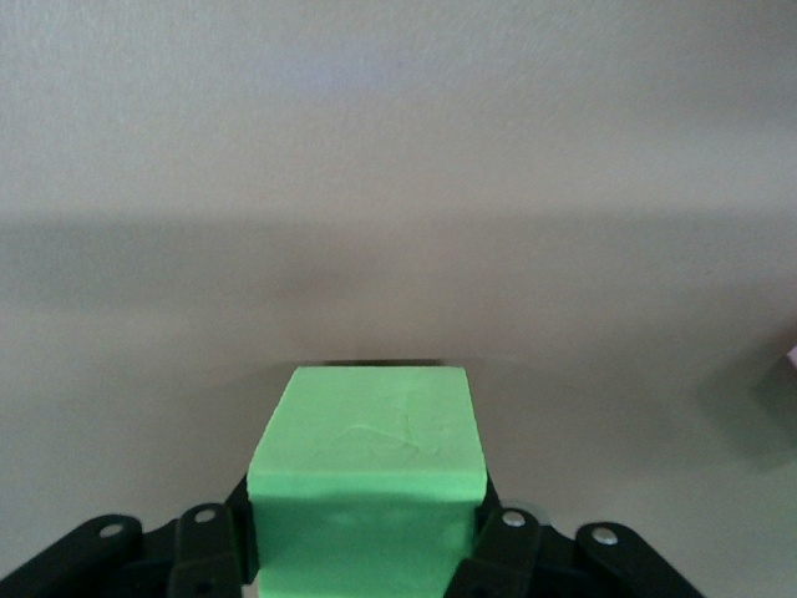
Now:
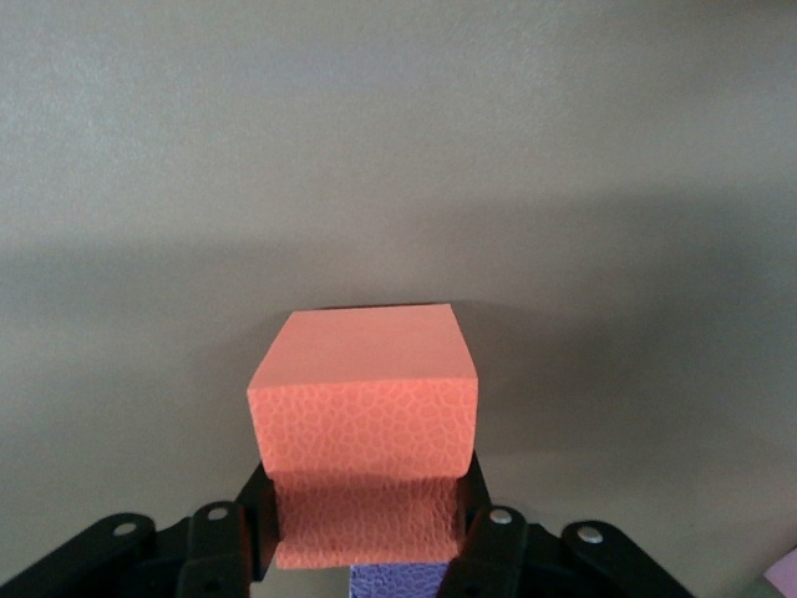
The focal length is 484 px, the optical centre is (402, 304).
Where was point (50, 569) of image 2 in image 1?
on the gripper
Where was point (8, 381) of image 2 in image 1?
out of view
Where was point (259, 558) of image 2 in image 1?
on the gripper
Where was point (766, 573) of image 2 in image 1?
[792, 350]
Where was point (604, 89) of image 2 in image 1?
out of view
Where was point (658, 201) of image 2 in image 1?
out of view
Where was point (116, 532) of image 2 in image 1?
on the gripper
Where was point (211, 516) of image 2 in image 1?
on the gripper
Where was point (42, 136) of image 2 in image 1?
out of view
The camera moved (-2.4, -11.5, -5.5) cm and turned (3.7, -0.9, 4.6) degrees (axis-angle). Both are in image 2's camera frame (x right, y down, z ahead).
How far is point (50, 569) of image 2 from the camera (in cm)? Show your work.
In image 1: it moves with the camera, so can't triangulate
Depth by eye ≈ 9.3 cm
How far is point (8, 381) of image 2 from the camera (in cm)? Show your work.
In image 1: out of view, so can't triangulate
Depth by eye ≈ 19.0 cm
